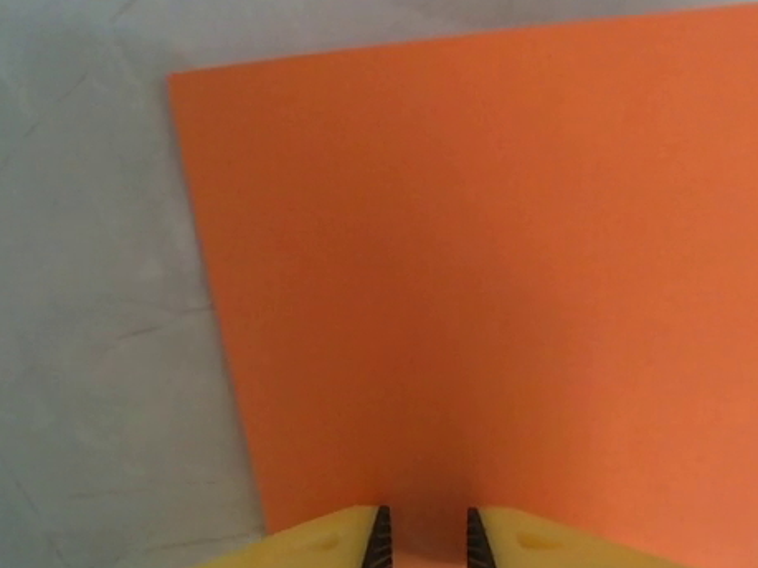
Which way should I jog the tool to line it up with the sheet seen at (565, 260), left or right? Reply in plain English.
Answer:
Going by the photo, right.
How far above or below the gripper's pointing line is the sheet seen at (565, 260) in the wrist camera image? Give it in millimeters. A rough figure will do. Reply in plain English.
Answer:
That's 35 mm up, gripper frame.
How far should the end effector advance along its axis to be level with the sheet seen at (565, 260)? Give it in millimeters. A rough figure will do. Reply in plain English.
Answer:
Close to 21 mm.
